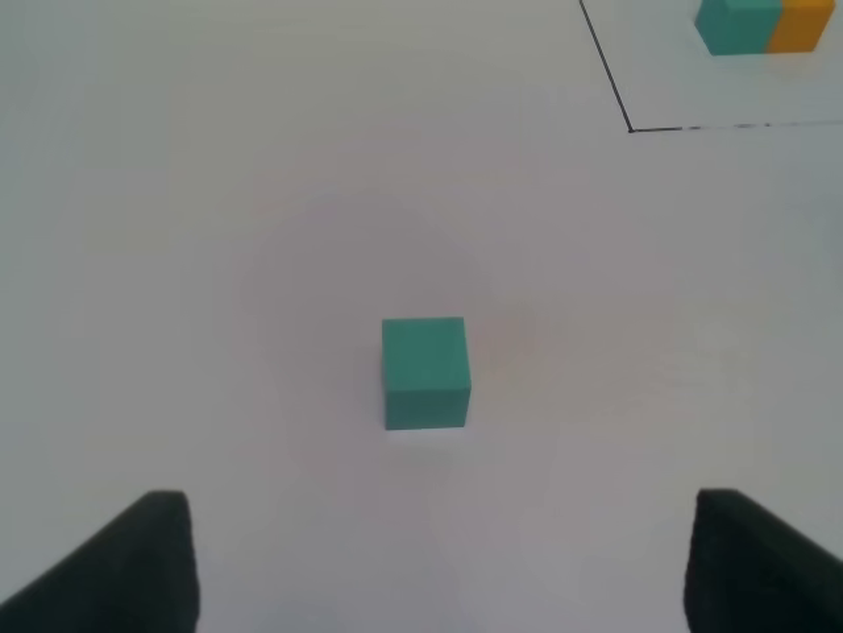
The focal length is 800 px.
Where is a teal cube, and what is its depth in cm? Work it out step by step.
Location: (426, 350)
Endpoints: (423, 319), (429, 428)
Span in the image = sqrt((429 - 423)**2 + (428 - 319)**2) = 109 px
Real span ~ 4.9 cm
Distance = focal length * real span / span in the image = 800 * 4.9 / 109 = 36.0 cm
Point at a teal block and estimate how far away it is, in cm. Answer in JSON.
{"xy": [735, 27], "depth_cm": 52.0}
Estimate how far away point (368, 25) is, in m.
0.53
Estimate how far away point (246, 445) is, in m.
0.35
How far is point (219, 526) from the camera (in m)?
0.33
